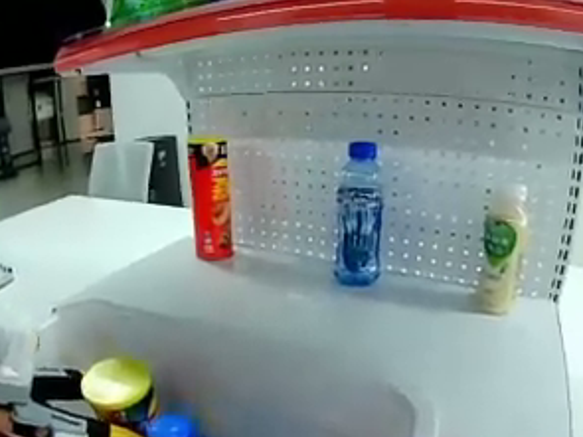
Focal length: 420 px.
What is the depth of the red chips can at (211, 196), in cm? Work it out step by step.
Physical size: about 20.8 cm
Opposite edges: (206, 138), (217, 260)
Size in the image = sqrt((217 - 206)^2 + (260 - 138)^2) = 122 px
Distance from the camera = focal length * physical size / size in the image = 420 * 20.8 / 122 = 71.6 cm
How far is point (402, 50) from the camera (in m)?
0.544
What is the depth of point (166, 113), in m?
3.172
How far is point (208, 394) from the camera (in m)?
0.397
